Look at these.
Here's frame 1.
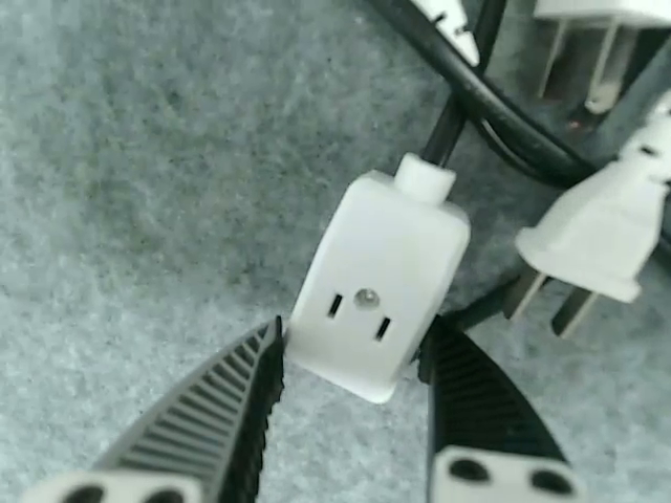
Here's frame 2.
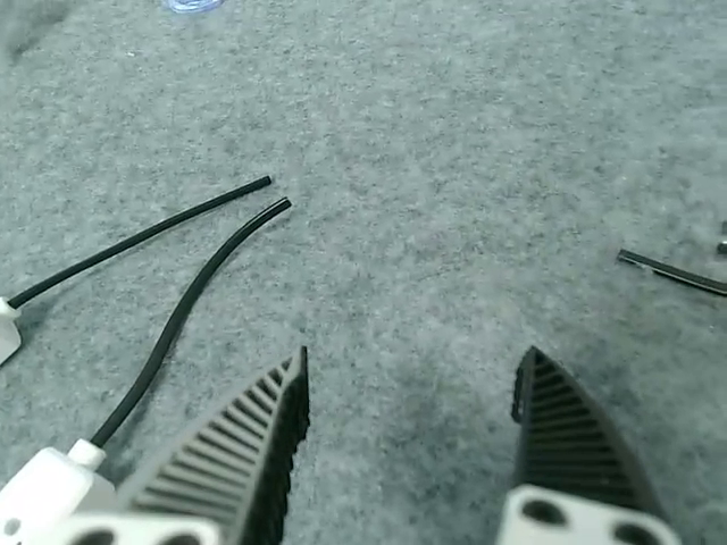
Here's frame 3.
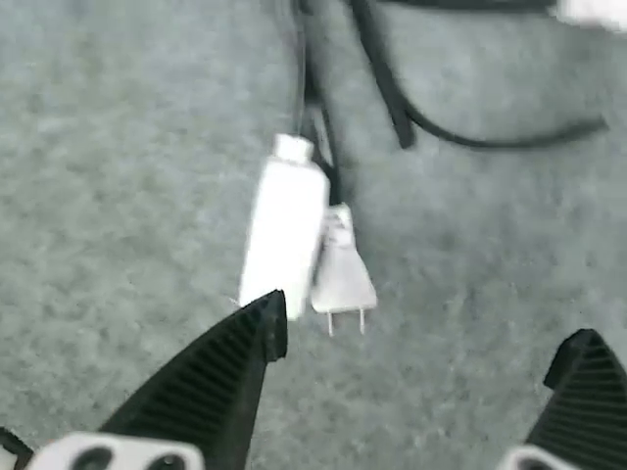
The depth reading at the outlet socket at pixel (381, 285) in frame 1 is 10.7 cm.
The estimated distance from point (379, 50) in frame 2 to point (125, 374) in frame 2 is 22.3 cm.
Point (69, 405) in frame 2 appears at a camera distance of 21.0 cm.
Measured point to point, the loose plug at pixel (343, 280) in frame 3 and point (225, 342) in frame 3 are 6.3 cm apart.
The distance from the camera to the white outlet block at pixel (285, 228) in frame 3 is 13.4 cm.
